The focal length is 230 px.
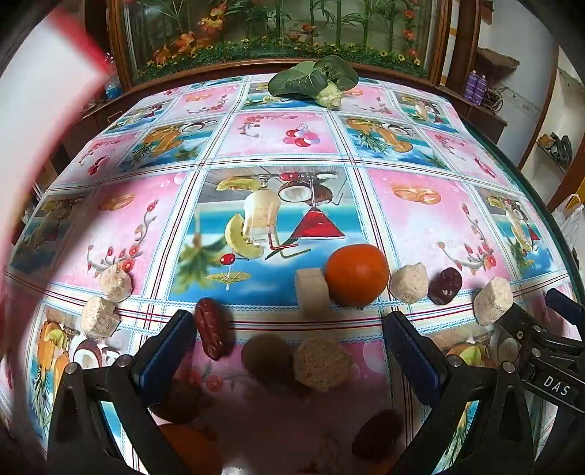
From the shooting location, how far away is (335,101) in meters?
0.273

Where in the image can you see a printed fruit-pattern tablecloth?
(285, 139)

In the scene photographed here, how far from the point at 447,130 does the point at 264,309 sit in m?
0.435

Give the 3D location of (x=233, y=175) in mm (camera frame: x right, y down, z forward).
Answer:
(-49, -62, 184)

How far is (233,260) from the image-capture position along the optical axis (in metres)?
0.134

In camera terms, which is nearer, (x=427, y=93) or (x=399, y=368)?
(x=399, y=368)

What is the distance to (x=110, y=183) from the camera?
19.0 cm

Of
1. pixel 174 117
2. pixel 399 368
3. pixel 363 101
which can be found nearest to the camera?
pixel 399 368

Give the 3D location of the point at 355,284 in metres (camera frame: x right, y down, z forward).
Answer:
(0.029, 0.017, 0.097)

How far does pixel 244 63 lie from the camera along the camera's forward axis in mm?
807

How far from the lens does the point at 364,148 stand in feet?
0.711

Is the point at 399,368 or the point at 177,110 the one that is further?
the point at 177,110

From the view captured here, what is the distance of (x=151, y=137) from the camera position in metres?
0.252

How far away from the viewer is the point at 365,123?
10.49 inches

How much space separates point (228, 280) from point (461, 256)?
16.8cm

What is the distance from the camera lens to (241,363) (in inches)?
3.88

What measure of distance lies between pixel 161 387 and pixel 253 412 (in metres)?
0.045
